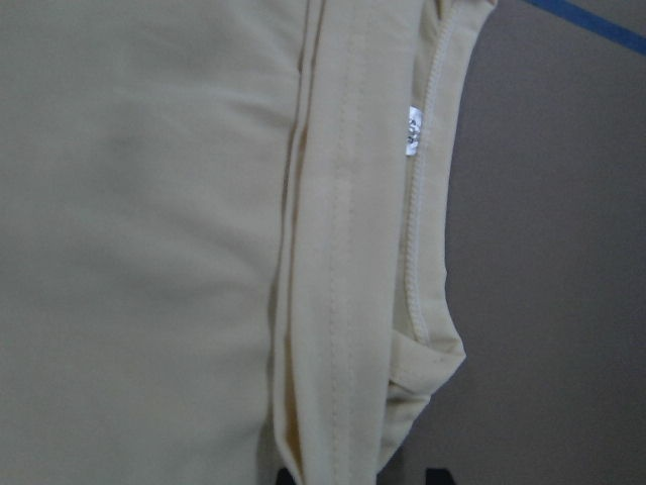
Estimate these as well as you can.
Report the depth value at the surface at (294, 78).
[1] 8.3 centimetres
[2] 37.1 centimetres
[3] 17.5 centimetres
[3] 17.5 centimetres

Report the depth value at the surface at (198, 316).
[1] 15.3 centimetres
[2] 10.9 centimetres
[1] 15.3 centimetres

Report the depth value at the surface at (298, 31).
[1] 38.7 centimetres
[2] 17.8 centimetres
[2] 17.8 centimetres

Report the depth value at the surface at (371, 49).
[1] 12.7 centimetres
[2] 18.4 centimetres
[2] 18.4 centimetres

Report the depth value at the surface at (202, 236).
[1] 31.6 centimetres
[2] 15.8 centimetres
[2] 15.8 centimetres

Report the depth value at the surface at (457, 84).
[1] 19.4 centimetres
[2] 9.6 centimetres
[1] 19.4 centimetres

